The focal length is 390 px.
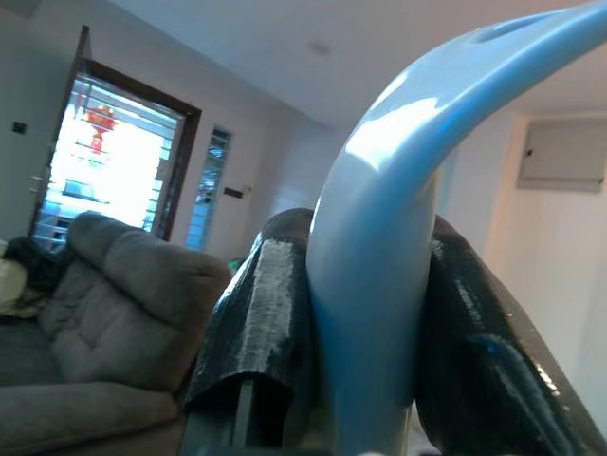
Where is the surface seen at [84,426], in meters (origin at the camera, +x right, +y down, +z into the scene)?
(-0.488, 0.452, 0.861)

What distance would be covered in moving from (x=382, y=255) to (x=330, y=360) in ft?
0.070

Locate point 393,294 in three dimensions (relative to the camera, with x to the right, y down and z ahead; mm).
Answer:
(14, 11, 60)

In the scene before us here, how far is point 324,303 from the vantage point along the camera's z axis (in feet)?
0.205

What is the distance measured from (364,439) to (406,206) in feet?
0.147

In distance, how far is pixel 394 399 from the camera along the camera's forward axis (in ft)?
0.225

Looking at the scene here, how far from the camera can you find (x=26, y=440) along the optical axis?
2.650ft

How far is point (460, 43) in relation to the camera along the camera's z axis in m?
0.069

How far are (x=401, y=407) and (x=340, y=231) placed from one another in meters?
0.036

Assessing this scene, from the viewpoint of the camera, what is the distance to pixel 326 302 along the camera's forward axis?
0.062 metres

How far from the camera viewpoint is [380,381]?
0.066 meters

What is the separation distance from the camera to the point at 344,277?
60mm

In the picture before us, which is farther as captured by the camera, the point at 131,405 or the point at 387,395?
the point at 131,405

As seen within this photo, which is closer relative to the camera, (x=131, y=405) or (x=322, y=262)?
(x=322, y=262)

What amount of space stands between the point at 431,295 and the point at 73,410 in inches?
41.36

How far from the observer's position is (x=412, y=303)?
0.203 feet

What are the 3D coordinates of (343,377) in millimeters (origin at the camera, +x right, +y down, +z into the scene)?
(7, 26, 66)

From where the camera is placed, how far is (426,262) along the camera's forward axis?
6.1 cm
